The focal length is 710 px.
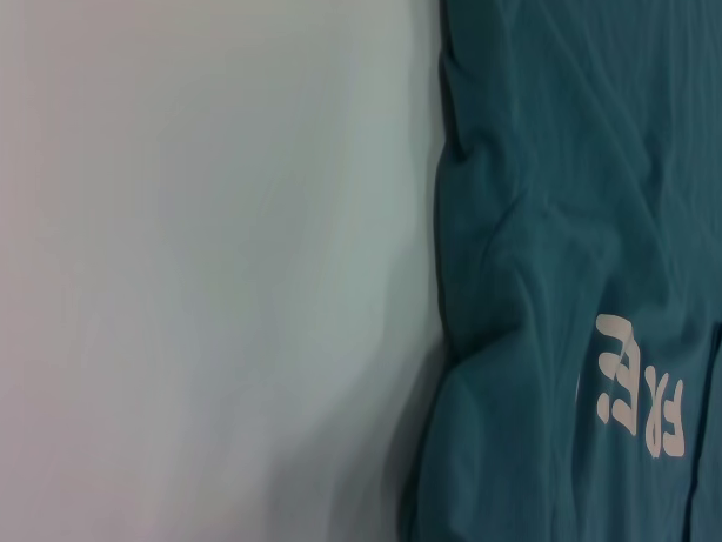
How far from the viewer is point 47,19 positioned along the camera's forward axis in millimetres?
154

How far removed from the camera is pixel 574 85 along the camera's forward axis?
1.203 ft

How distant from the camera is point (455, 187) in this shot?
0.262 m

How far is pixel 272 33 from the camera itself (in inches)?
8.13

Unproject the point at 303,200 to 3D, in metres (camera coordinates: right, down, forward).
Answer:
(-0.017, -0.021, 0.210)

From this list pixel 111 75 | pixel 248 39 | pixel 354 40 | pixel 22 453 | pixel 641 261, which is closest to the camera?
pixel 22 453

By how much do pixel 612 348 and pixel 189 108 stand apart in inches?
10.19

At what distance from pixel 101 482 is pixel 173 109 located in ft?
0.291

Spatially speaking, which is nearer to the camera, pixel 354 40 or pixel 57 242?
pixel 57 242

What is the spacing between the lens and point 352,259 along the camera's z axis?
0.224 metres

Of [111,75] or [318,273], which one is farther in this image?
[318,273]

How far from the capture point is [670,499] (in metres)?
0.426

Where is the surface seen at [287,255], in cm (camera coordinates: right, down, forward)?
(-2.1, -0.4, 20.3)

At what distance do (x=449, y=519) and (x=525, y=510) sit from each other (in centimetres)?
3.9

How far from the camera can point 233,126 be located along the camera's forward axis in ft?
0.629

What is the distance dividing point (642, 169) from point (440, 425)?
26.6 centimetres

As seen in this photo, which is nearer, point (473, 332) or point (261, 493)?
point (261, 493)

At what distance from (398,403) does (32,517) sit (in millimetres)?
121

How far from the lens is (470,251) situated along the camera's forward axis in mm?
256

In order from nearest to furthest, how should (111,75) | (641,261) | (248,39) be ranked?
1. (111,75)
2. (248,39)
3. (641,261)

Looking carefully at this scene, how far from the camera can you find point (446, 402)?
233 millimetres

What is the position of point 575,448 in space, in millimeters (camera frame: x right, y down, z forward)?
(98, 81, 330)

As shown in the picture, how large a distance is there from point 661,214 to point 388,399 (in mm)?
276
